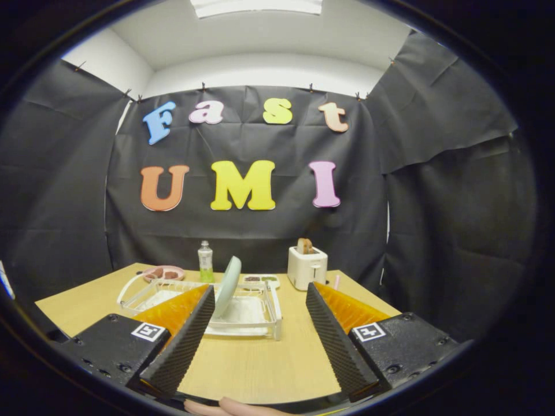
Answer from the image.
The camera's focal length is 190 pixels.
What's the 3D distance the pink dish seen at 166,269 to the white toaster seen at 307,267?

0.669 m

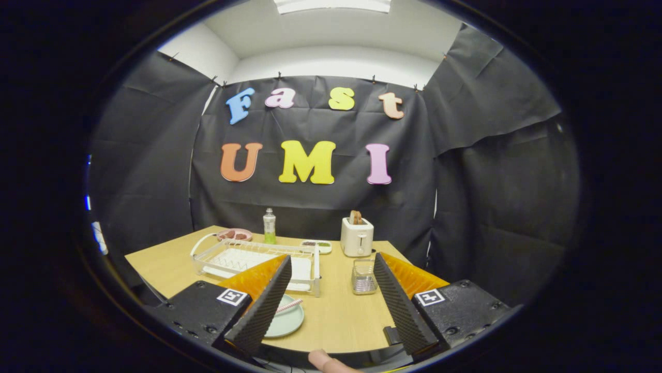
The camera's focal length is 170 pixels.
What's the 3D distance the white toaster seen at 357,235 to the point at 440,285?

0.619 m

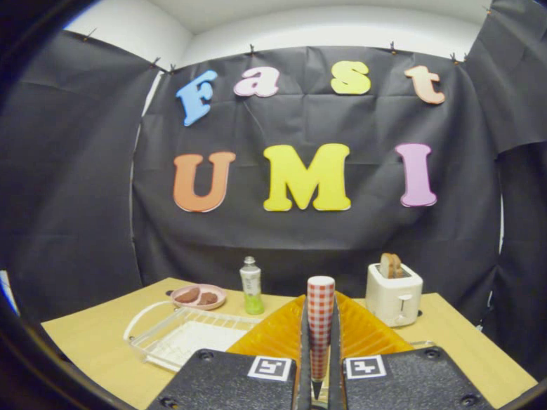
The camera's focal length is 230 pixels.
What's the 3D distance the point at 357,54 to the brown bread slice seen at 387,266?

1.152 m

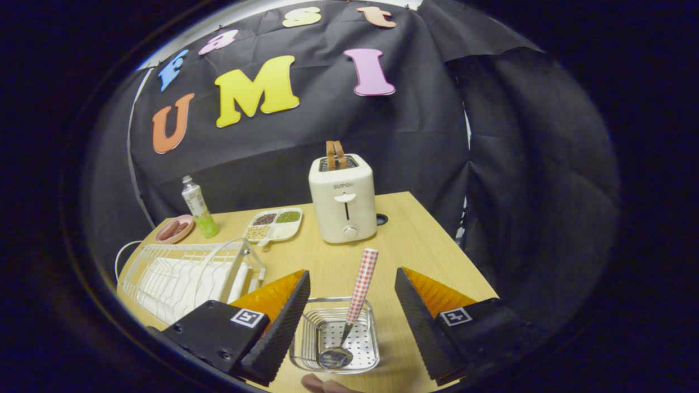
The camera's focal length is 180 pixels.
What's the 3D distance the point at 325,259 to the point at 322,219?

0.090 m

